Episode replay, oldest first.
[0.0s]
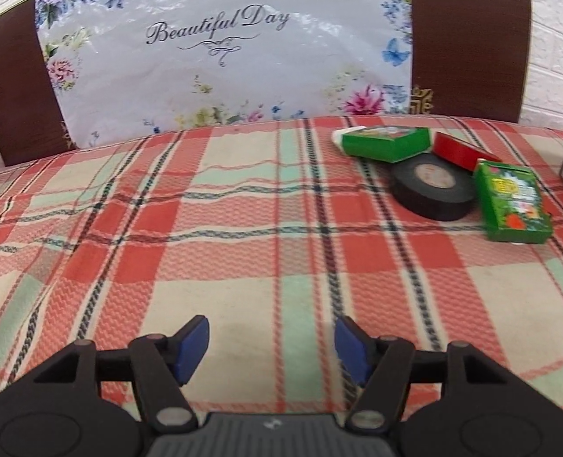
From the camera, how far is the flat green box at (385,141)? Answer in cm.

23.6

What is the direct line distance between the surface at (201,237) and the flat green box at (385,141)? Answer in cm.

15.2

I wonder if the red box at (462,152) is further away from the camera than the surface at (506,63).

No

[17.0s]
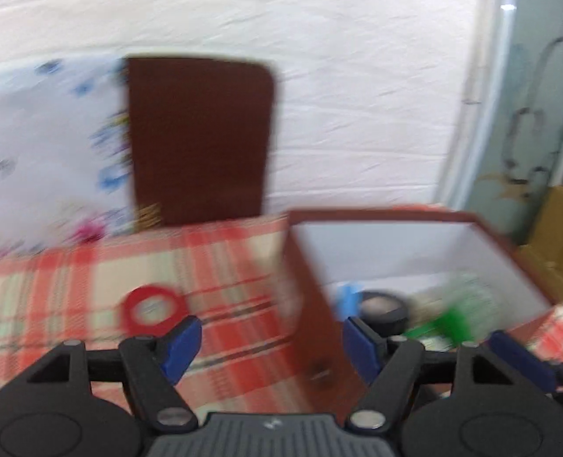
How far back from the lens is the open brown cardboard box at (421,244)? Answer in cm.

37.4

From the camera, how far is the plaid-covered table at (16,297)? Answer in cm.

26.3

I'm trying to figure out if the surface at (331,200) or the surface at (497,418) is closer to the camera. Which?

surface at (497,418)

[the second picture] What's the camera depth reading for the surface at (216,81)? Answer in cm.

36.7

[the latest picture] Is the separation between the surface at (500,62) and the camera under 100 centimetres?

Yes

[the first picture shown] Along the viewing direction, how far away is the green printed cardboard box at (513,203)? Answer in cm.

19.2

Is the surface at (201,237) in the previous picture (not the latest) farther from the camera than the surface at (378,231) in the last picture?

No

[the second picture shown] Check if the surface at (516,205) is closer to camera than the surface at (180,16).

No

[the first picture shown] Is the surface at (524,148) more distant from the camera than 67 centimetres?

No

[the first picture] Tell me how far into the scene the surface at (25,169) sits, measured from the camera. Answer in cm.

34.8

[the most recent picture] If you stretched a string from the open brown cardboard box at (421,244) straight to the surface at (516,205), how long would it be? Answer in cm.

87.1

